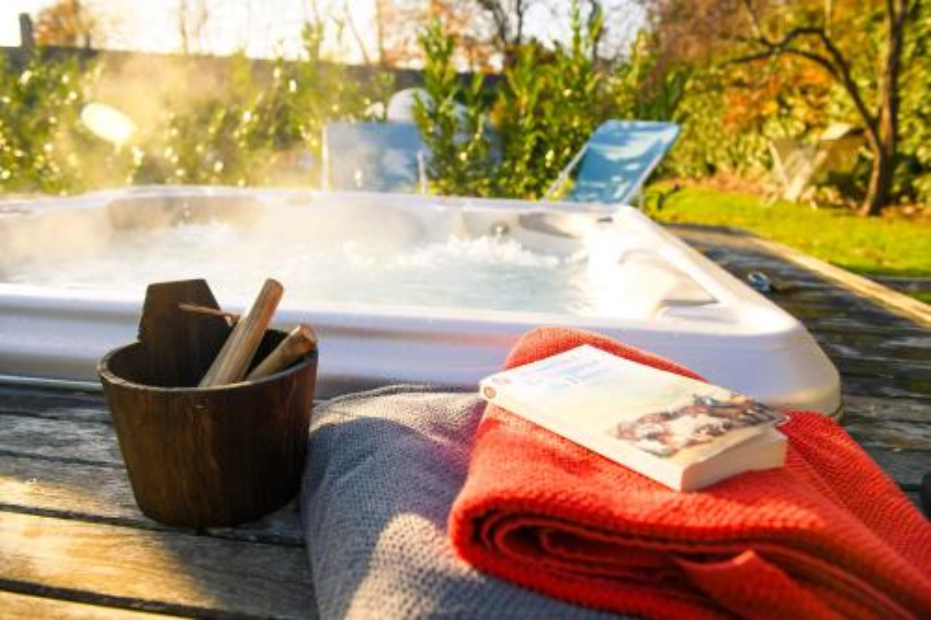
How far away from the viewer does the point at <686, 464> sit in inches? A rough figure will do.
22 inches, roughly.
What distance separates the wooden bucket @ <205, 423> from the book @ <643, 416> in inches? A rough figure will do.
Best guess: 12 inches.
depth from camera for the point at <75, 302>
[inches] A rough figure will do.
Maybe 37 inches.
